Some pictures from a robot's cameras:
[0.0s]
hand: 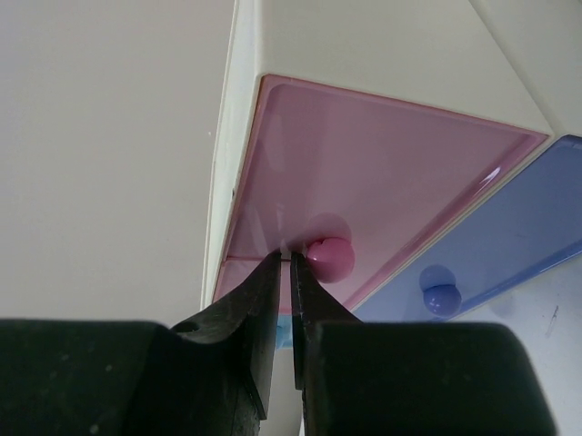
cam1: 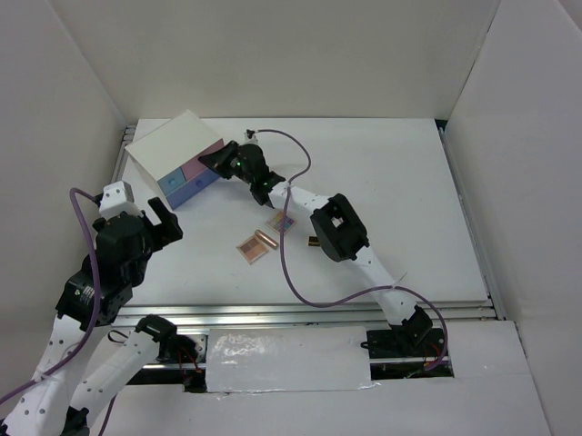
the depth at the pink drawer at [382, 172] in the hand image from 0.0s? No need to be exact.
0.10 m from the camera.
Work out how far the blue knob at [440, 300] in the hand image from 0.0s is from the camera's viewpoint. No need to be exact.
It's roughly 0.18 m from the lens.
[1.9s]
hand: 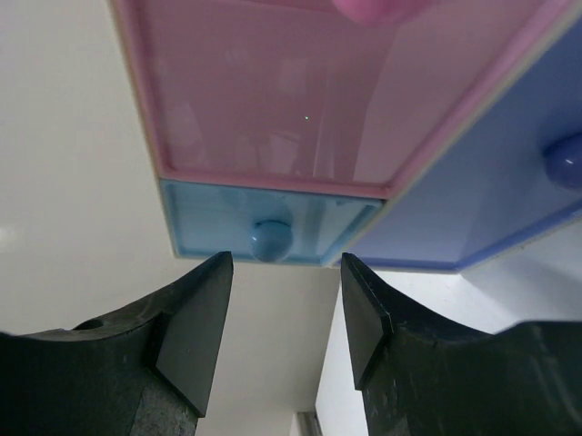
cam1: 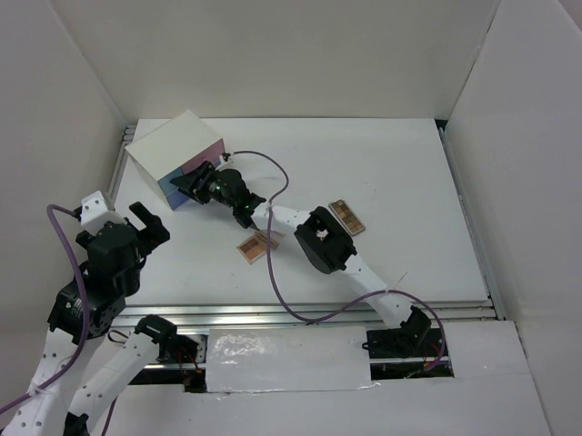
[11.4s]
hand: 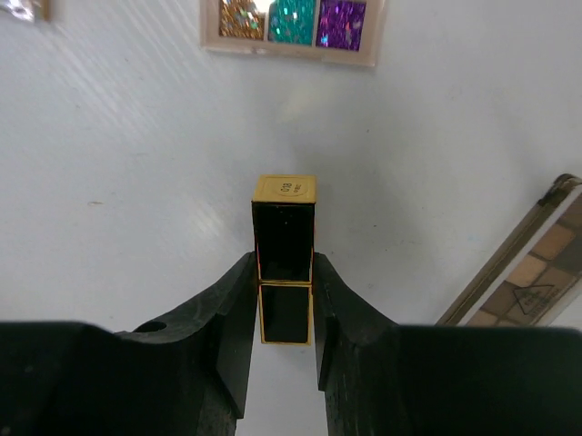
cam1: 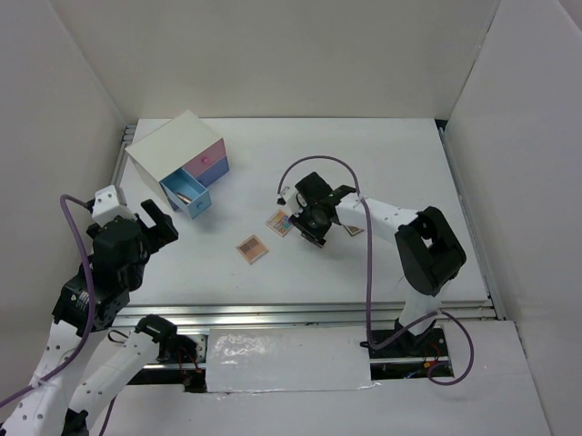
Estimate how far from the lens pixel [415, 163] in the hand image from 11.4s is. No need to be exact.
I'd estimate 0.17 m.
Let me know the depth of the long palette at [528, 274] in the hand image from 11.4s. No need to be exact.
0.20 m, roughly.
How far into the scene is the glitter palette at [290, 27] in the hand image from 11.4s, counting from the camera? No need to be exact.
Estimated at 0.14 m.
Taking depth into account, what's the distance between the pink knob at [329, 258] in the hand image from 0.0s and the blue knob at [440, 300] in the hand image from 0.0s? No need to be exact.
About 0.09 m apart.
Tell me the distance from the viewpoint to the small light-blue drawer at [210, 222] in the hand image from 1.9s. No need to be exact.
Its depth is about 0.14 m.
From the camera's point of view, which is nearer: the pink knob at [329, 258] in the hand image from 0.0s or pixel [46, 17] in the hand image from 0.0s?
That would be the pink knob at [329, 258] in the hand image from 0.0s.
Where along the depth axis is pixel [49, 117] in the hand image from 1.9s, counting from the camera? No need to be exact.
Around 0.38 m.
